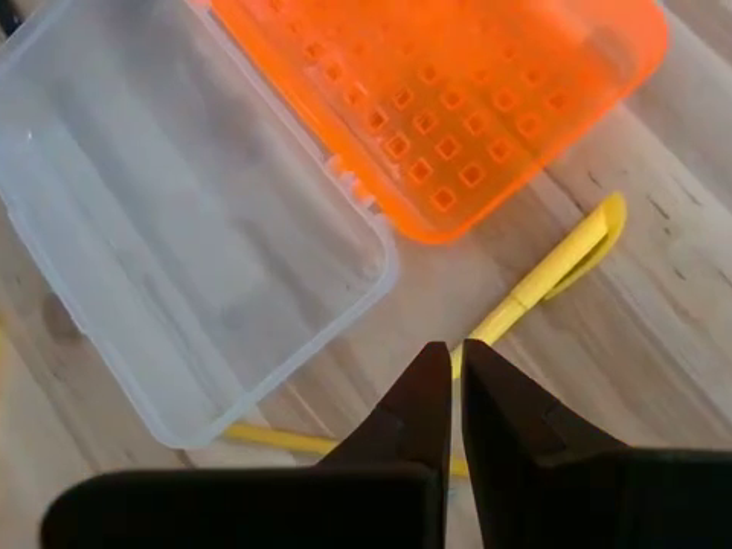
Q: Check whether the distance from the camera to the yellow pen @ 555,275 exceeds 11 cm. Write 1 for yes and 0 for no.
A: 1
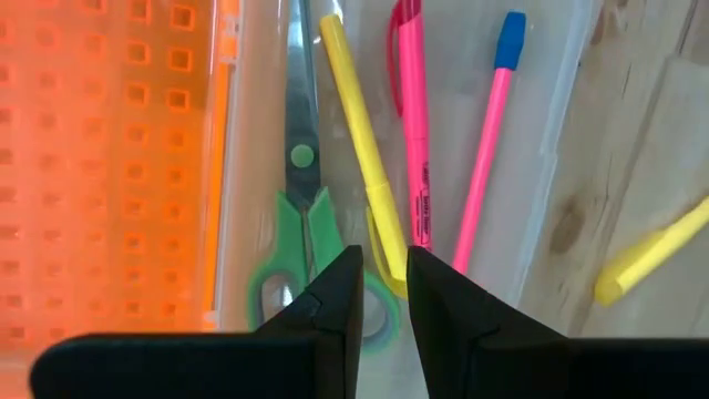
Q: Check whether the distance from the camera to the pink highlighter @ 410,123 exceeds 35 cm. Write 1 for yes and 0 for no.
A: 0
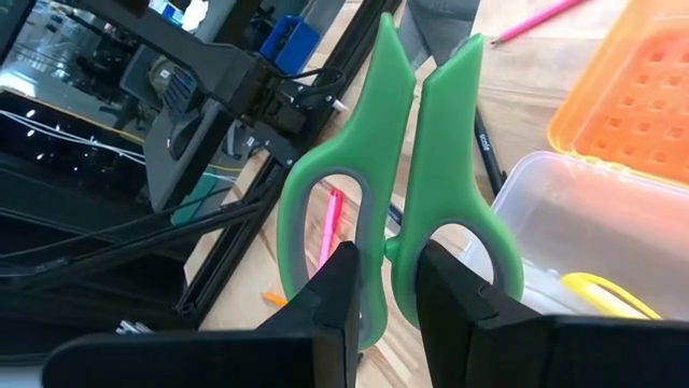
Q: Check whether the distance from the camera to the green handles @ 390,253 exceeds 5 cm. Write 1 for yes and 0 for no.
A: 1
